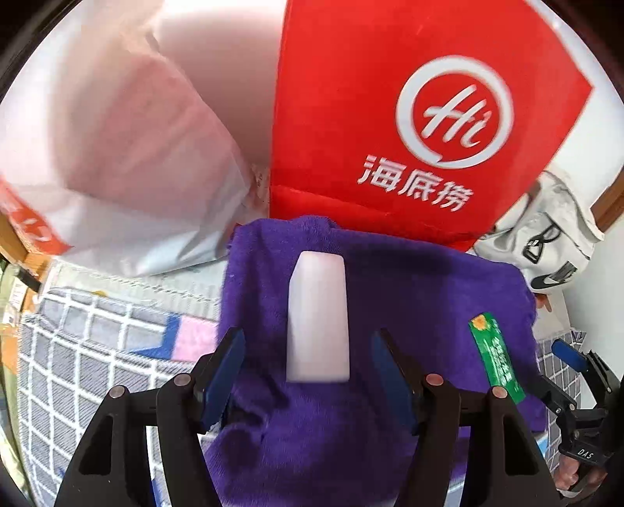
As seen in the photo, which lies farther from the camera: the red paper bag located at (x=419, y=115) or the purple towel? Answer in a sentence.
The purple towel lies farther out.
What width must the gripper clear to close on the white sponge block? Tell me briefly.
About 3.5 cm, judging by the image.
